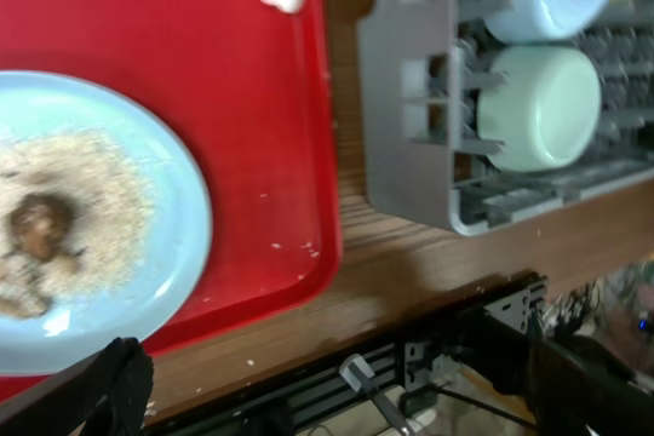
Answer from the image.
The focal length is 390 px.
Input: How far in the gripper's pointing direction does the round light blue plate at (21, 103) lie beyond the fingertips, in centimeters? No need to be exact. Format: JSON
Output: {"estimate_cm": 16}
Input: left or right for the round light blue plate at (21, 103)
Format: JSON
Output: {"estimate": "left"}
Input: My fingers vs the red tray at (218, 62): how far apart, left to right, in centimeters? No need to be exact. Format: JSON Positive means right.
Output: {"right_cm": -8}
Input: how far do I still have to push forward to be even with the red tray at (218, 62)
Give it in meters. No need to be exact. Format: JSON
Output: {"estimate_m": 0.22}
